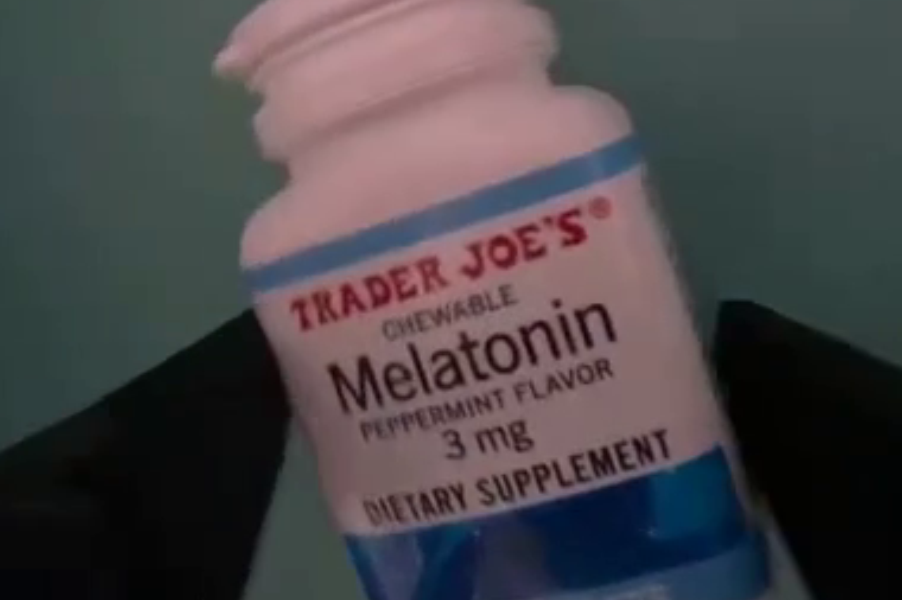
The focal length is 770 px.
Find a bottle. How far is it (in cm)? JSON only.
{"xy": [461, 269], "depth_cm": 7.6}
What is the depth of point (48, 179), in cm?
13.1
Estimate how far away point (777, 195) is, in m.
0.108
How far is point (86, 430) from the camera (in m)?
0.069
